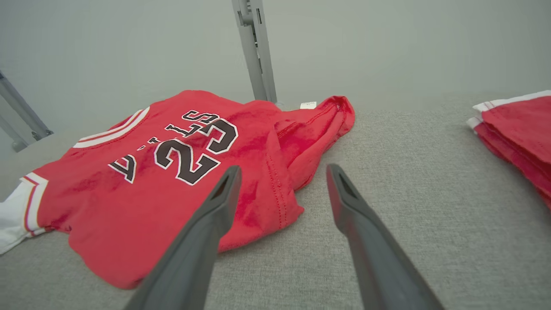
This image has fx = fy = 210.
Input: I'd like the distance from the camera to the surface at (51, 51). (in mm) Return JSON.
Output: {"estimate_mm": 683}
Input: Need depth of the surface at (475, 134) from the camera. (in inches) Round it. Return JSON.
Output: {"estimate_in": 9}
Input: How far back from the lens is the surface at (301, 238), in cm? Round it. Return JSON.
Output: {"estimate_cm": 17}
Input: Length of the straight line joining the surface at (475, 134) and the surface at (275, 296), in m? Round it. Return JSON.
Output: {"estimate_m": 0.27}
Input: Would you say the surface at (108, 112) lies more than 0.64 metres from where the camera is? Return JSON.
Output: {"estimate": true}
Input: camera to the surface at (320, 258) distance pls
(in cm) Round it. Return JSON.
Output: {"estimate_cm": 15}
